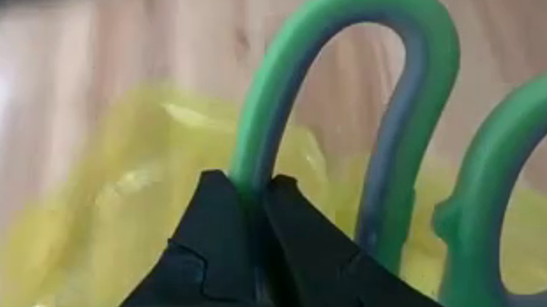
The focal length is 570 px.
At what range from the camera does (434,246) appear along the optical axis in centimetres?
26.1

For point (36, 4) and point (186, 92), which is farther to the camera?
point (36, 4)

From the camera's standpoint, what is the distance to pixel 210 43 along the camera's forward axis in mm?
344

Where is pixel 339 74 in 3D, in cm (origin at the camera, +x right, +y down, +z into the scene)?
(3.5, -4.3, 31.2)

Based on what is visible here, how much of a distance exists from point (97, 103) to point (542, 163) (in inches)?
9.60

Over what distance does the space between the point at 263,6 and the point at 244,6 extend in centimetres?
1.3

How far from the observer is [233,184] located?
0.334 feet

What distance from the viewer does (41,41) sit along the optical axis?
0.385 meters

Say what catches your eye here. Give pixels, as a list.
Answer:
- green-handled scissors (473, 168)

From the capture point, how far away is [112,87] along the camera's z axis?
34.9cm

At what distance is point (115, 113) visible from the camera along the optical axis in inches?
13.34

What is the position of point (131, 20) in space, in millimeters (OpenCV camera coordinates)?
(-96, -89, 372)

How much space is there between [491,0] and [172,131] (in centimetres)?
18.6

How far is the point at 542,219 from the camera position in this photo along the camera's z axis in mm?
257

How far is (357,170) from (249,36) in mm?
109

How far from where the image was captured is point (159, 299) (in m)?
0.062

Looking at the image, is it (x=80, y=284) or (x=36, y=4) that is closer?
(x=80, y=284)
